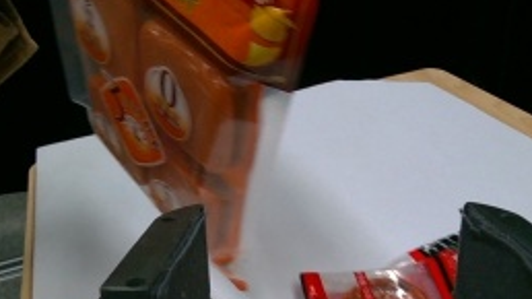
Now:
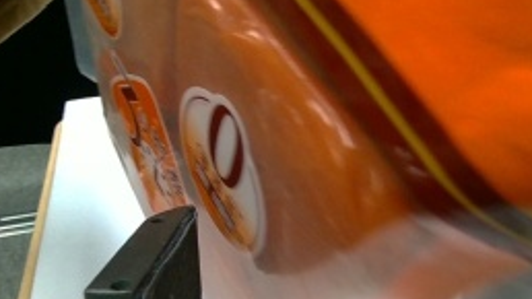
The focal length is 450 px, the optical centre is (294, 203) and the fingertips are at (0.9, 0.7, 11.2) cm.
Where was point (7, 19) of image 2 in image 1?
[4, 67]
